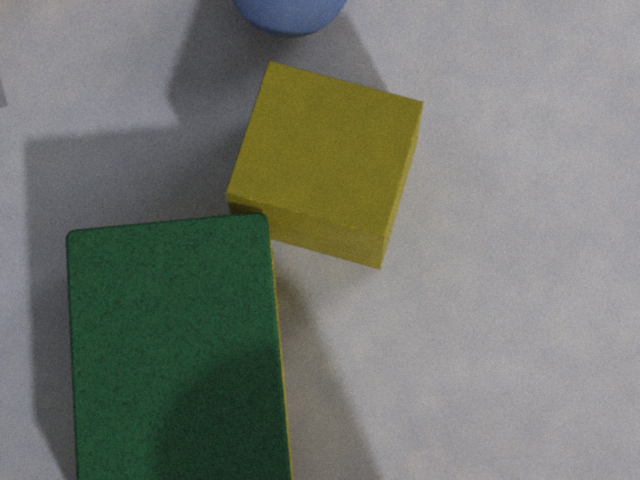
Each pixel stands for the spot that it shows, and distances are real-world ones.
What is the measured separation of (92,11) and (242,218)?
0.363ft

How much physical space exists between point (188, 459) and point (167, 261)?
61mm

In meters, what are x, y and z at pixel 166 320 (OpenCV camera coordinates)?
(-0.046, 0.024, 0.411)

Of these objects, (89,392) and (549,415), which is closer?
(89,392)

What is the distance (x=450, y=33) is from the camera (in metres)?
0.475

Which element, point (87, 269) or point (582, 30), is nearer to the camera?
point (87, 269)

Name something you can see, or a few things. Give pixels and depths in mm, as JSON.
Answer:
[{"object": "block", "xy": [325, 162], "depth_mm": 420}]

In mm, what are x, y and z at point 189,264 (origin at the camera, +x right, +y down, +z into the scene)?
(-40, 7, 416)

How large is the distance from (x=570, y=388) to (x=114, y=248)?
153 mm

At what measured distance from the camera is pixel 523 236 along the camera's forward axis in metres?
0.454

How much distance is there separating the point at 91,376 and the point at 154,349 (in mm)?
20

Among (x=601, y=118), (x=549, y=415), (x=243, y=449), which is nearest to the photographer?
(x=243, y=449)

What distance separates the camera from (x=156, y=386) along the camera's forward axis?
1.329ft

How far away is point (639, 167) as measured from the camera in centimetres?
46.1

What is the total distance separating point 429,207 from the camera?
0.458 m

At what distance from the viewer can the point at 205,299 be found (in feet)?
1.353

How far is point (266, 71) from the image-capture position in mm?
429

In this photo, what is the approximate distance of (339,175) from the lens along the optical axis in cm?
41.9
